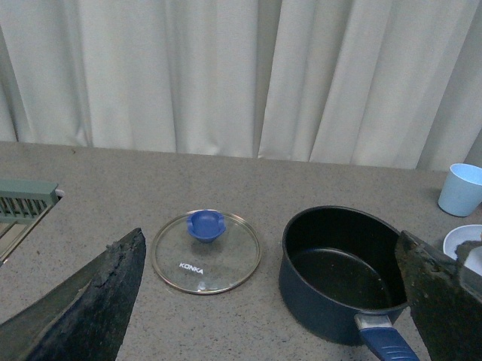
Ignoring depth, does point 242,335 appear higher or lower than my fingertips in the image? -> lower
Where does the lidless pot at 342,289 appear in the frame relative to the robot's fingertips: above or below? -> below
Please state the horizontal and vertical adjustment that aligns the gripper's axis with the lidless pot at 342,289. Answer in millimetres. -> 133 to the right / 270 down
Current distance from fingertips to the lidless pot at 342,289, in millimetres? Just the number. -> 369
